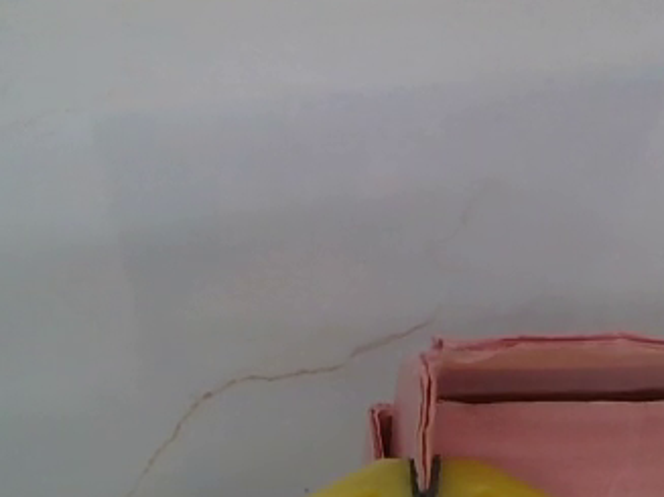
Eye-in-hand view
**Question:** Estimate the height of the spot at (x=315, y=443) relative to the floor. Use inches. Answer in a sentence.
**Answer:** It's 0.0 in up.

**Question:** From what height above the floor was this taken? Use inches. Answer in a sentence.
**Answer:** The camera is at 7.8 in.

